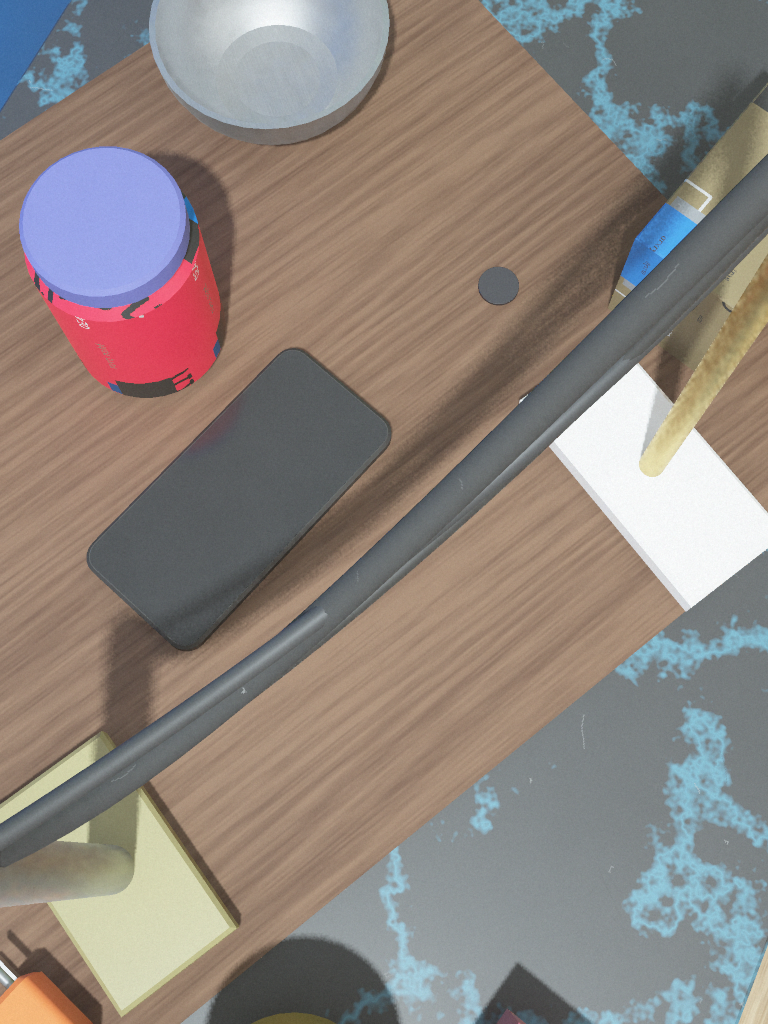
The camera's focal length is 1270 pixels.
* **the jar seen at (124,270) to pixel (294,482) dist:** 13.5cm.
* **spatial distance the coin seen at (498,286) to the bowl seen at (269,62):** 17.2cm.
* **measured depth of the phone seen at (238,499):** 59.3cm.
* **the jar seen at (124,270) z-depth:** 50.8cm.
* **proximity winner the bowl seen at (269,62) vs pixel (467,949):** Pixel (467,949).
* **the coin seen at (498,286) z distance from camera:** 62.8cm.
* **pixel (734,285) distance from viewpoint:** 55.0cm.
